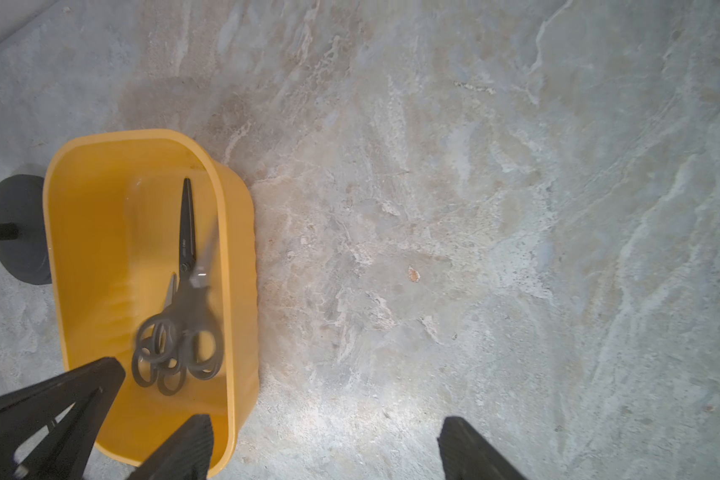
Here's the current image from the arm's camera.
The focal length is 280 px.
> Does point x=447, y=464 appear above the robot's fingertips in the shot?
No.
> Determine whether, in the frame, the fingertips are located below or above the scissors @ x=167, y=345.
The fingertips appear below the scissors @ x=167, y=345 in the frame.
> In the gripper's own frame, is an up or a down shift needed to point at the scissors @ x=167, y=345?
In the end effector's frame, pointing straight at the scissors @ x=167, y=345 requires the gripper to move down.
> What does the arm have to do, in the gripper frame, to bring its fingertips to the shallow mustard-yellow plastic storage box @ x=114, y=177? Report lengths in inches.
Move the gripper 7.6 inches left, 1.6 inches up and 7.9 inches forward.
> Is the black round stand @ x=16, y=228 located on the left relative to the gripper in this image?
Yes.
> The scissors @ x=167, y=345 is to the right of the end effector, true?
No.
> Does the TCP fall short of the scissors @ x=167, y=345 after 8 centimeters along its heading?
Yes.
